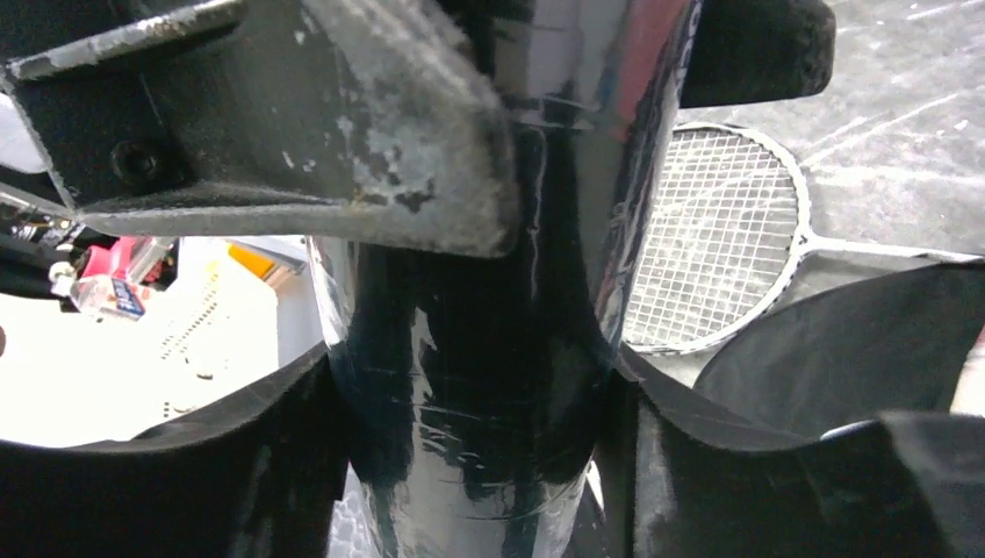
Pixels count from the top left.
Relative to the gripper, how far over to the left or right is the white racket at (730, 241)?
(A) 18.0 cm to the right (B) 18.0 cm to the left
(A) 18.0 cm to the right
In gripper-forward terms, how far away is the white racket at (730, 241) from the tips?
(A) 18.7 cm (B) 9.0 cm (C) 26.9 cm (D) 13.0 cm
(A) 18.7 cm
